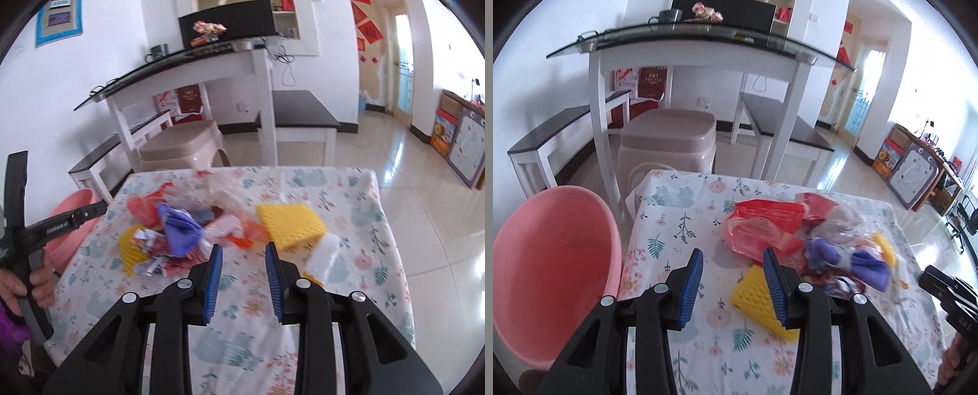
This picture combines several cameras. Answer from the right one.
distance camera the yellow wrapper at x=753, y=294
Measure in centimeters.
Around 15.7 centimeters.
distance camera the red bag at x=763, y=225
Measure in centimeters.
Around 20.4 centimeters.
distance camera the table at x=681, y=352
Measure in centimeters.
Around 11.9 centimeters.
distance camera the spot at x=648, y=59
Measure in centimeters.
Around 34.3 centimeters.
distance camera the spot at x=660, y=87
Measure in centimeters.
Around 120.0 centimeters.
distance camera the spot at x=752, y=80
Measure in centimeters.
Around 126.9 centimeters.
